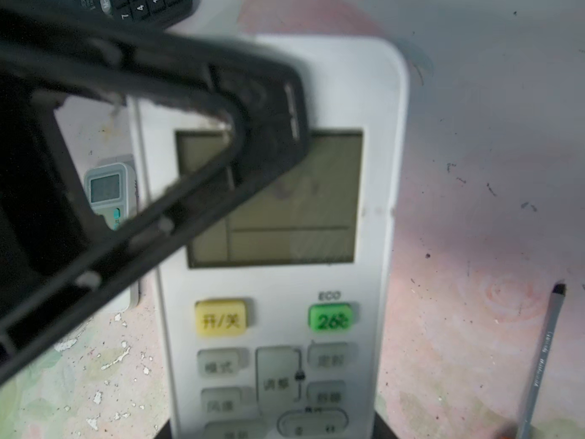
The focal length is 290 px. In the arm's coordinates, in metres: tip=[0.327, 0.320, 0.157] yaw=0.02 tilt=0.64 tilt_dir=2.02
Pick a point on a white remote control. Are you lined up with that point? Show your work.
White remote control: pixel (272, 291)
Going straight down, the gripper lands at: (266, 423)
Gap right in the picture ≈ 0.012 m
Gap up in the picture ≈ 0.041 m
Picture right, in the arm's axes = (cos(yaw), sin(yaw)) = (cos(0.02), sin(0.02)) = (1.000, 0.020)
Picture up, in the arm's axes = (-sin(yaw), cos(yaw)) = (-0.020, 1.000)
Move = gap right × picture right + gap up × picture up = 0.012 × (1.000, 0.020) + 0.041 × (-0.020, 1.000) = (0.011, 0.041) m
Goal = tip + move = (0.327, 0.320) + (0.011, 0.041) = (0.338, 0.361) m
Length of the move = √(0.011² + 0.041²) = 0.042 m
Lined up (within 0.02 m)? 0.042 ≥ 0.02, so no
